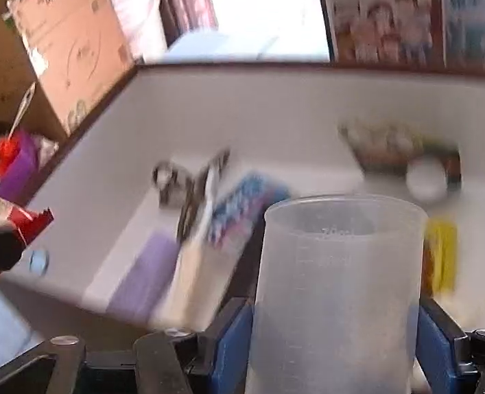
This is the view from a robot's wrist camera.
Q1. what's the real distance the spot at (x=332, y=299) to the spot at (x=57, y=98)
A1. The distance from the spot at (x=332, y=299) to the spot at (x=57, y=98) is 47.9 inches.

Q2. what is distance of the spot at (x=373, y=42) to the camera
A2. The spot at (x=373, y=42) is at a depth of 19.1 inches.

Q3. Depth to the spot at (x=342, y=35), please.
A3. The distance between the lens and the spot at (x=342, y=35) is 19.1 inches.

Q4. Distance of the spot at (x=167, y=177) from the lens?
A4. Judging by eye, the spot at (x=167, y=177) is 20.5 inches from the camera.

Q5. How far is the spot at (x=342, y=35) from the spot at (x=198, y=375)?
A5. From the spot at (x=342, y=35) to the spot at (x=198, y=375) it is 17.6 inches.

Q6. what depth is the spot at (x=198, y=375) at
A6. The spot at (x=198, y=375) is at a depth of 3.9 inches.

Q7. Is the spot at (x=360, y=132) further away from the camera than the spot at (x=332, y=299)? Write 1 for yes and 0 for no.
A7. 1

